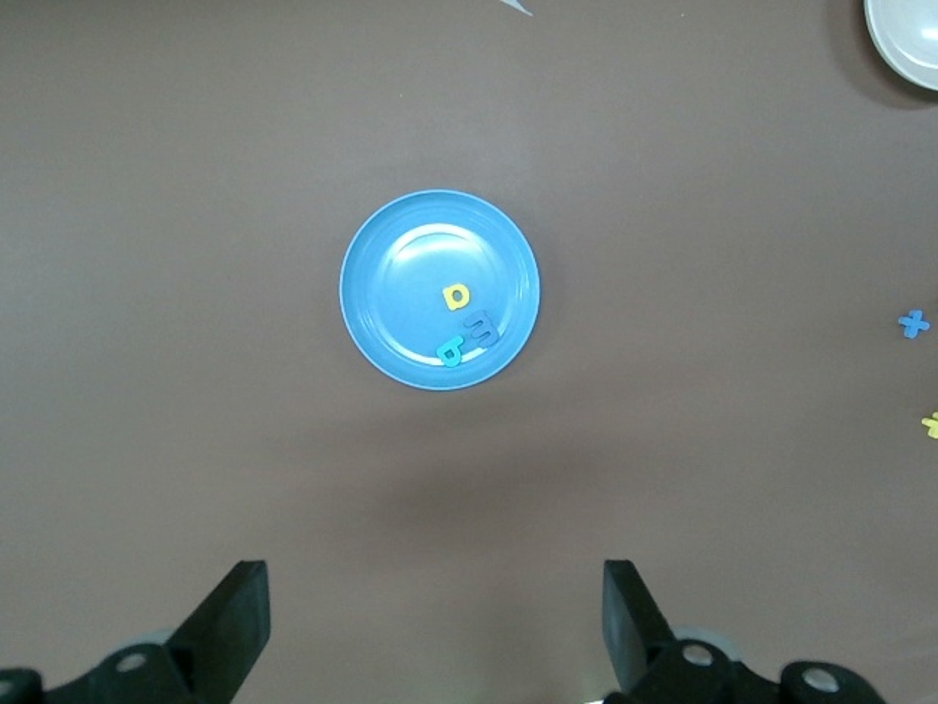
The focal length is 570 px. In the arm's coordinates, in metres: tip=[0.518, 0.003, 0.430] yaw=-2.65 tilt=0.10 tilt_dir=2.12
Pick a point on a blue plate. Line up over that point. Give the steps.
Blue plate: pixel (405, 279)
Where the gripper would land: (461, 343)
Gap right in the image: about -0.055 m
Gap up in the image: about 0.066 m
Image right, in the arm's axes = (cos(yaw), sin(yaw)) = (cos(-2.65), sin(-2.65)) = (-0.882, -0.472)
Image up, in the arm's axes = (-sin(yaw), cos(yaw)) = (0.472, -0.882)
Move = gap right * image right + gap up * image up = -0.055 * (-0.882, -0.472) + 0.066 * (0.472, -0.882) = (0.080, -0.032) m
Goal = tip + move = (0.518, 0.003) + (0.080, -0.032) = (0.598, -0.029) m
Distance to move = sqrt(0.080^2 + (-0.032)^2) = 0.086 m
Lined up before the move (within 0.02 m)? 0.086 >= 0.02, so no
